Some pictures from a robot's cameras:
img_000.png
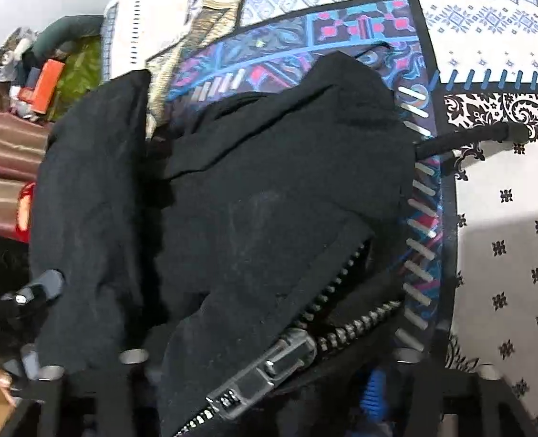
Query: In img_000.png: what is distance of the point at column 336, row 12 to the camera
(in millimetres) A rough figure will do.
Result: 152
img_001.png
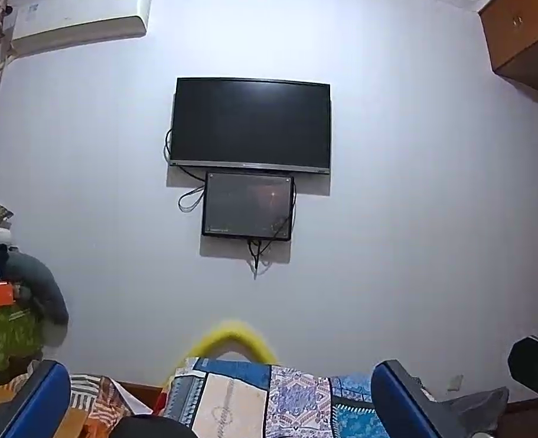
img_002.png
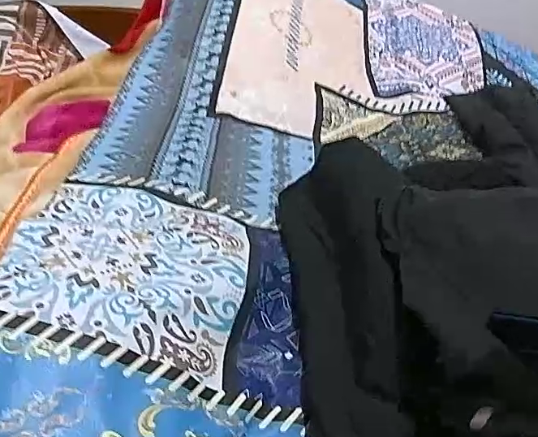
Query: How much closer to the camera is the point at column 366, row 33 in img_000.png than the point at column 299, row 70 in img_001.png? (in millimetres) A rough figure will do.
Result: 1564
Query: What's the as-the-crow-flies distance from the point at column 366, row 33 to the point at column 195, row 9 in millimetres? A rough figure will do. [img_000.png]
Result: 302
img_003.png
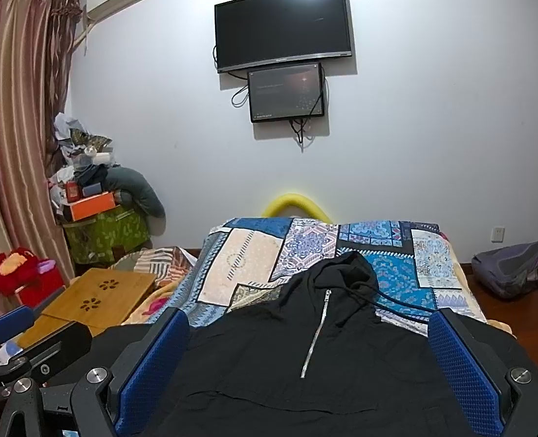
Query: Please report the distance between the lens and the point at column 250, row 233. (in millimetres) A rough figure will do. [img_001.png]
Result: 1589
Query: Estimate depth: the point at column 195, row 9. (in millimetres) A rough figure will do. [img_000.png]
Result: 324
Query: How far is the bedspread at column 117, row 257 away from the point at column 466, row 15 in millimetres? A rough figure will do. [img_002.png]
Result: 1479
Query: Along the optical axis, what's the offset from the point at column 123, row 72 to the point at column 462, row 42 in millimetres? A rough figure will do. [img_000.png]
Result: -282
